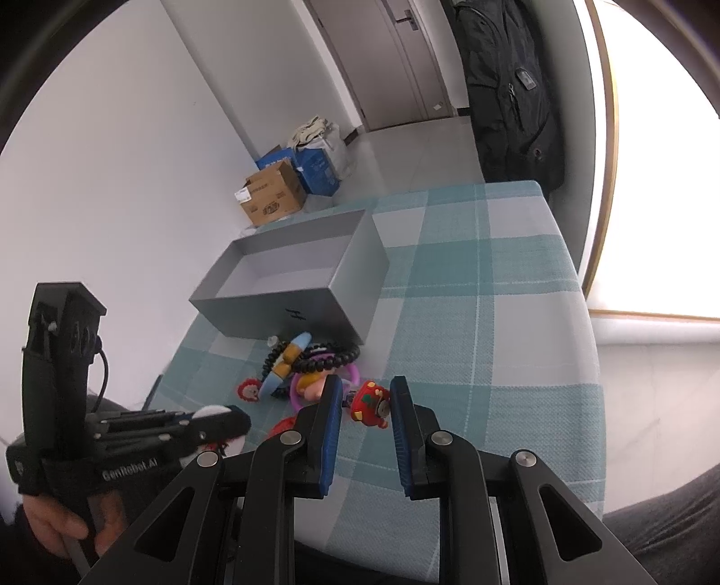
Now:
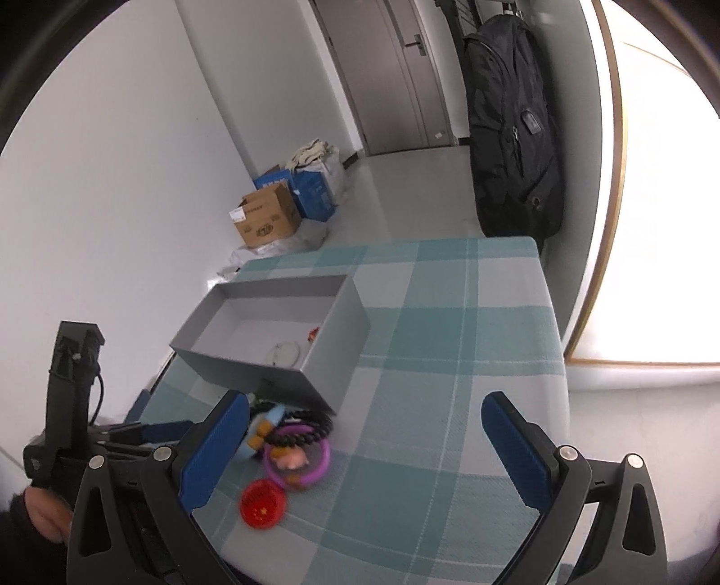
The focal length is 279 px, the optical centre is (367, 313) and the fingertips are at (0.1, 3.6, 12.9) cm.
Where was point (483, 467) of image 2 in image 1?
[516, 379]
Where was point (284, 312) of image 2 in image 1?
[303, 259]
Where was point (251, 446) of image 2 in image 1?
[278, 374]
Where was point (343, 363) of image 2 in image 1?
[366, 293]
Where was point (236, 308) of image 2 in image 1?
[253, 265]
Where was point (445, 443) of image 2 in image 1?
[474, 358]
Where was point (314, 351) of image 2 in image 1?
[340, 271]
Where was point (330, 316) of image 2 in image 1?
[352, 241]
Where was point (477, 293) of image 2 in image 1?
[489, 227]
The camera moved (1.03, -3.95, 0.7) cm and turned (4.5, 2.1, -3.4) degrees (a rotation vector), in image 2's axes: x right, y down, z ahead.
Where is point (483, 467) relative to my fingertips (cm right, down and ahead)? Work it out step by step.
Match in image 1: (516, 379)
Lens distortion: too large to triangulate
Depth ≈ 14.5 cm
Right of the camera ≈ 7.4 cm
Down from the camera ≈ 9.7 cm
Offset = (right, down, depth) - fingertips = (7.4, 9.7, 14.5) - (0.1, 3.6, 12.9) = (7.3, 6.1, 1.6) cm
If I closed now, would that point be between the fingertips? no
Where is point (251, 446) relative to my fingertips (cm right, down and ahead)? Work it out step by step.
Match in image 1: (278, 374)
Lens distortion: too large to triangulate
Depth ≈ 15.7 cm
Right of the camera ≈ -7.7 cm
Down from the camera ≈ 8.8 cm
Offset = (right, down, depth) - fingertips = (-7.7, 8.8, 15.7) - (0.1, 3.6, 12.9) = (-7.8, 5.2, 2.8) cm
If I closed now, would that point be between the fingertips? no
